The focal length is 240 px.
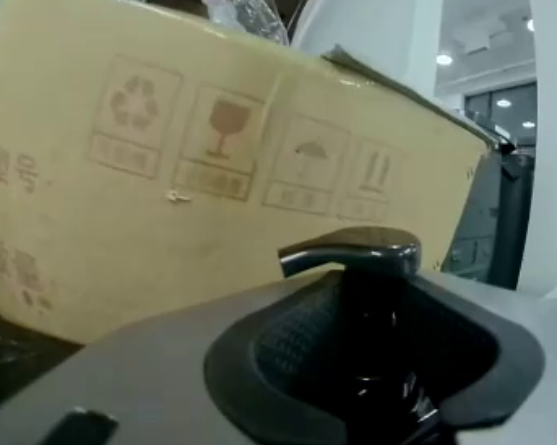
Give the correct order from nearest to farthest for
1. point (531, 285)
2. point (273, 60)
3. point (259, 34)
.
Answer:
point (273, 60), point (259, 34), point (531, 285)

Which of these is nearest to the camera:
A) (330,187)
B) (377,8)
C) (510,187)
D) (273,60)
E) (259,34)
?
(273,60)

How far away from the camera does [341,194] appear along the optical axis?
19.0 centimetres

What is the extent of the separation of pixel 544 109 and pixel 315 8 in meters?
1.554

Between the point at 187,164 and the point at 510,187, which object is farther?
the point at 510,187

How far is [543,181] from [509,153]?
20.0 centimetres

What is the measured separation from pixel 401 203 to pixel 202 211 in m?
0.168

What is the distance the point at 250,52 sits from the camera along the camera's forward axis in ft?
0.463

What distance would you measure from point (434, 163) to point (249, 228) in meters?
0.181

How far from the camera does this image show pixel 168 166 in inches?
6.36

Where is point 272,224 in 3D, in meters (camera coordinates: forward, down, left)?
(0.188, 0.002, 0.005)

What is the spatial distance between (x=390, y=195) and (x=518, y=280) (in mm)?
1105

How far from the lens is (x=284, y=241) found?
195mm

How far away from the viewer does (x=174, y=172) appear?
164mm

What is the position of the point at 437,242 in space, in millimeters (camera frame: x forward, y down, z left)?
(249, 33, -179)

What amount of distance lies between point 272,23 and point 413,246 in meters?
0.361

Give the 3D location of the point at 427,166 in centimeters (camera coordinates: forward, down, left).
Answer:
(20.1, -5.0, -14.1)

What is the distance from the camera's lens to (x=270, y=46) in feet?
0.467

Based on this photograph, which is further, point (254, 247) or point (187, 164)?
point (254, 247)

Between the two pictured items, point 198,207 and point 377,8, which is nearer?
point 198,207

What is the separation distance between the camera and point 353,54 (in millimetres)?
144

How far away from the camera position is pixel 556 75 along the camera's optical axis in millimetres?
466

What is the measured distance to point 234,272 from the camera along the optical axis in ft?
0.646
